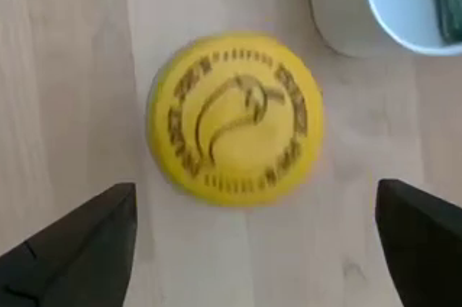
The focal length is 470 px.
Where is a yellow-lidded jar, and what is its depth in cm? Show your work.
Pixel: (236, 120)
Edges: (147, 119), (322, 119)
Size in pixels = 322 − 147 = 175 px
Physical size ≈ 4.7 cm
Distance = focal length × physical size / size in pixels = 470 × 4.7 / 175 = 12.6 cm
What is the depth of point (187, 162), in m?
0.123
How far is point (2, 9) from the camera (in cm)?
22.4
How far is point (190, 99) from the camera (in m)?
0.123
